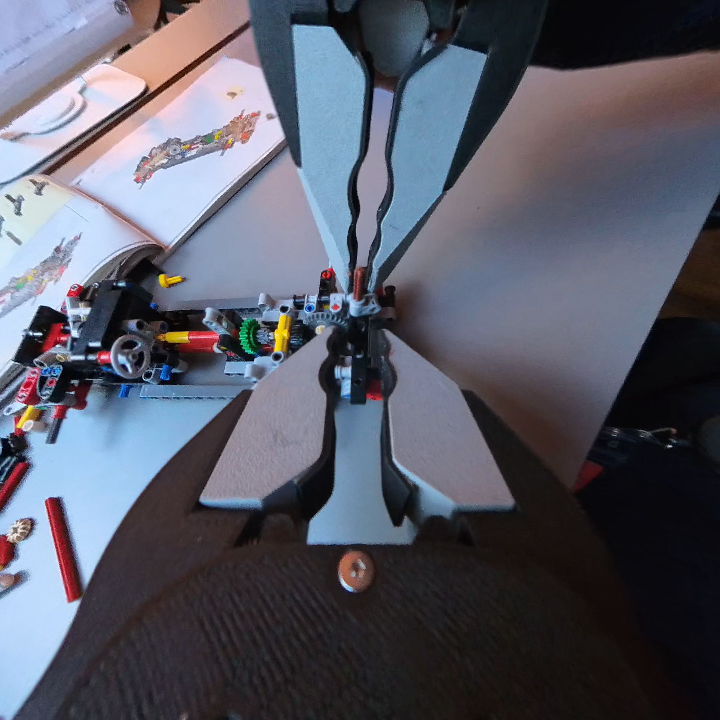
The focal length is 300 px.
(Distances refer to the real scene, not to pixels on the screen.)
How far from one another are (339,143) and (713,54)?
37.8cm

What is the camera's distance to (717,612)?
0.416 ft

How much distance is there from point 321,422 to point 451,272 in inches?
6.59

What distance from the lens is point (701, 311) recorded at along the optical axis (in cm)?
83.0

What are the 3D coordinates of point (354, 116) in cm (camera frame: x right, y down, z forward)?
(-0.2, -9.0, 11.1)

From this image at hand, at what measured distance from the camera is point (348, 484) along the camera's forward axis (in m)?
0.166

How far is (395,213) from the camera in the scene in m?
0.132

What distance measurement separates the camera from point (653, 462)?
0.559ft

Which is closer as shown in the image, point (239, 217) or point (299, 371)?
point (299, 371)

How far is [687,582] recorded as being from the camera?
0.454 feet

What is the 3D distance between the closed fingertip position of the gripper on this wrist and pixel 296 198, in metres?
0.182

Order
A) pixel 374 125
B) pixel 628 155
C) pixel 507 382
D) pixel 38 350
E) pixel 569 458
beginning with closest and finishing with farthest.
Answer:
pixel 569 458
pixel 507 382
pixel 38 350
pixel 628 155
pixel 374 125

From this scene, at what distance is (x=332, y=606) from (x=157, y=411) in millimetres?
205

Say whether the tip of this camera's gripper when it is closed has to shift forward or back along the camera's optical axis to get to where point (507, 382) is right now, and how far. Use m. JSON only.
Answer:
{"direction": "forward", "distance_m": 0.022}

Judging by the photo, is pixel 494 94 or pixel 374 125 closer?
pixel 494 94

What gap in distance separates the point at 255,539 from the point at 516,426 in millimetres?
148

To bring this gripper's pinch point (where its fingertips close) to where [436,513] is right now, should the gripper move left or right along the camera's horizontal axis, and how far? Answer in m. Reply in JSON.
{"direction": "right", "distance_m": 0.017}

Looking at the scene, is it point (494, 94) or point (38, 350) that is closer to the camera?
point (494, 94)

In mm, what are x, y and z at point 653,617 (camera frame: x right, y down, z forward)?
(141, 124, 145)

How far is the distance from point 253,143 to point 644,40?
304mm

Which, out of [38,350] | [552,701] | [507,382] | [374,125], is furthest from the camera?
[374,125]

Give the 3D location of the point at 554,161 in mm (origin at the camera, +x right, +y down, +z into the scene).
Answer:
(152, -156, 236)

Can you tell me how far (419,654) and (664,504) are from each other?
19.5cm

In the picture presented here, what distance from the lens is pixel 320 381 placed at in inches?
3.87

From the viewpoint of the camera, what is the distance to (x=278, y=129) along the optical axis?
0.310 m

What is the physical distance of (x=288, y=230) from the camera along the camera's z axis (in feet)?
0.831

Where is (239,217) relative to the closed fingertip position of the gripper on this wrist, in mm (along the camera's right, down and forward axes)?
(-108, -112, 118)
